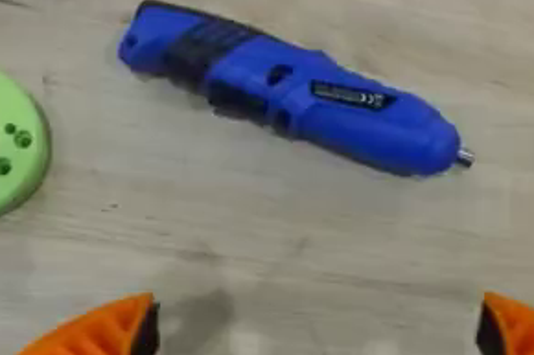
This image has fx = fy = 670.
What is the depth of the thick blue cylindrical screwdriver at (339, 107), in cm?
40.1
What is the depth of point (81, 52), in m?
0.400
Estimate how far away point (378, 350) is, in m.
0.414
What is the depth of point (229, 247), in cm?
40.5
